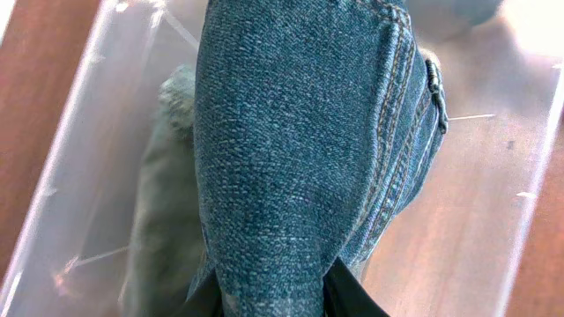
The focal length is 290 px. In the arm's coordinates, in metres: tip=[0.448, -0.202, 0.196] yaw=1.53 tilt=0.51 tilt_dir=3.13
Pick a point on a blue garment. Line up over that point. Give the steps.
Blue garment: at (320, 115)
Where the gripper would land: (279, 260)
Gap right in the picture ≈ 0.011 m
Gap up in the picture ≈ 0.045 m
Picture right, in the arm's axes = (cos(yaw), sin(yaw)) = (cos(1.53), sin(1.53)) = (0.041, 0.999)
Picture up, in the arm's axes = (-sin(yaw), cos(yaw)) = (-0.999, 0.041)
Move = gap right · picture right + gap up · picture up = 0.011 · (0.041, 0.999) + 0.045 · (-0.999, 0.041) = (-0.045, 0.013) m
Goal = tip + move = (0.448, -0.202) + (-0.045, 0.013) = (0.403, -0.189) m
Distance to move = √((-0.045)² + 0.013²) = 0.047 m
Already lined up (within 0.02 m)? 0.047 ≥ 0.02, so no
